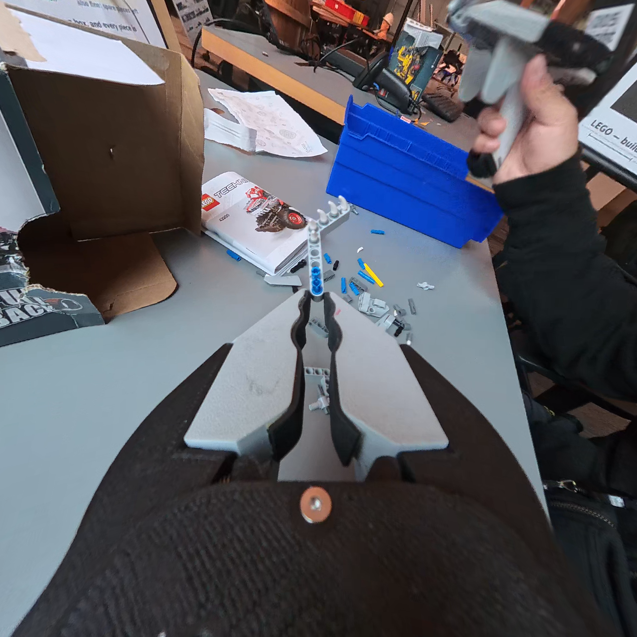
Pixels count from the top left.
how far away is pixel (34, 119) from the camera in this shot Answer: Roughly 0.160 m
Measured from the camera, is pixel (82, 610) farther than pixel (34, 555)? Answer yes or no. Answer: No
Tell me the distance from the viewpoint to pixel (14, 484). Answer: Roughly 0.130 m
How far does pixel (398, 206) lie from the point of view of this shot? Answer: Roughly 0.443 m
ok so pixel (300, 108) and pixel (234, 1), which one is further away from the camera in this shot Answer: Pixel (234, 1)
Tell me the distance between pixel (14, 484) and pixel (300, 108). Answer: Roughly 0.743 m
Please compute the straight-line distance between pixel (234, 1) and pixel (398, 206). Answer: Roughly 3.398 m
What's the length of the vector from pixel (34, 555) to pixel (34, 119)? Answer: Roughly 0.233 m
